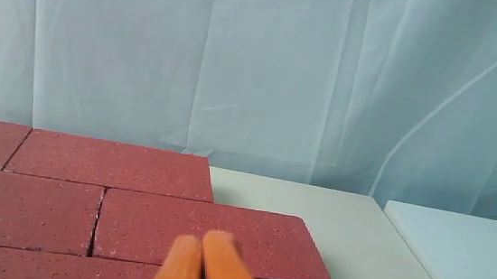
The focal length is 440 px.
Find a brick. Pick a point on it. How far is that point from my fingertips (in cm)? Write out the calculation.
Where the fingertips would meet: at (205, 267), depth ≈ 12.0 cm
Brick: at (51, 154), depth ≈ 53.6 cm
Forward = object depth - fingertip depth = 53.6 - 12.0 = 41.6 cm
Right of the fingertips ≈ -18.6 cm
Down from the fingertips ≈ -2.5 cm
Total distance = √(forward² + right² + down²) = √(41.6² + (-18.6)² + (-2.5)²) = 45.6 cm
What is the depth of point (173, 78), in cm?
68.7
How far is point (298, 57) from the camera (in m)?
0.681
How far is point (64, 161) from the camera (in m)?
0.530
